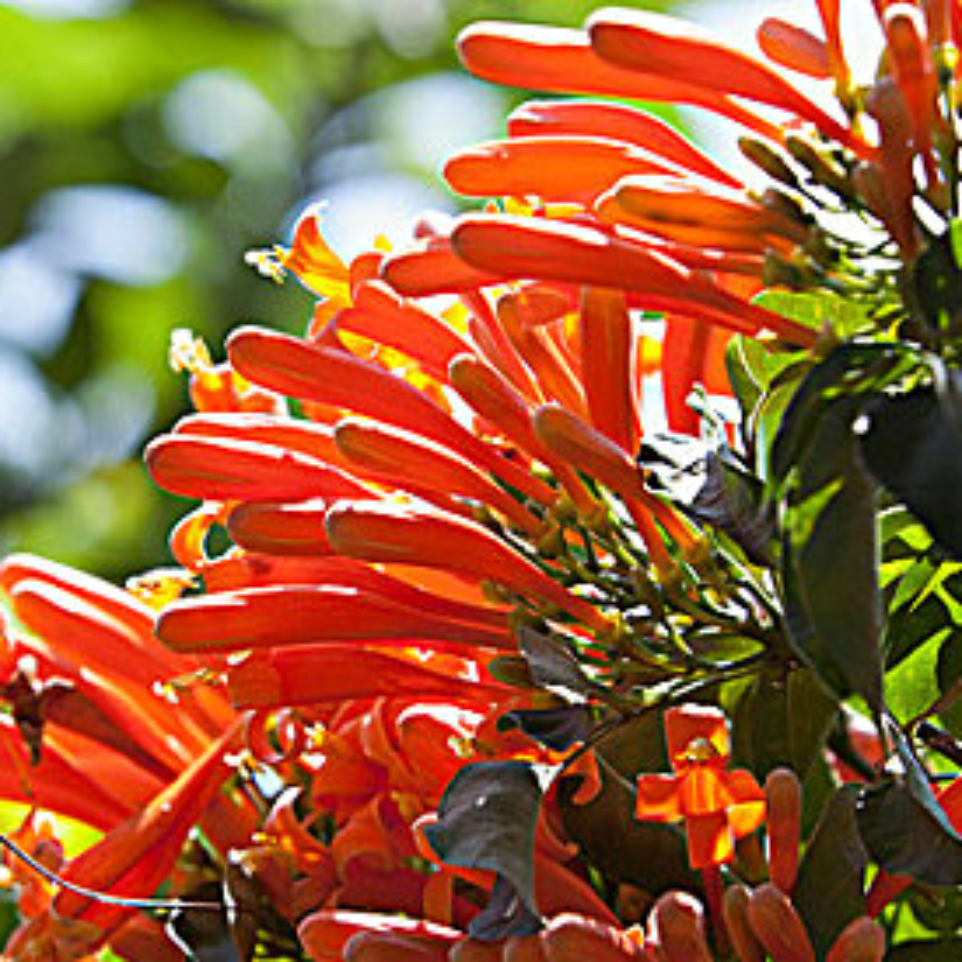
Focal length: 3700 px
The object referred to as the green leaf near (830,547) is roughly 54 mm long.
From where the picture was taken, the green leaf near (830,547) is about 595 mm away.
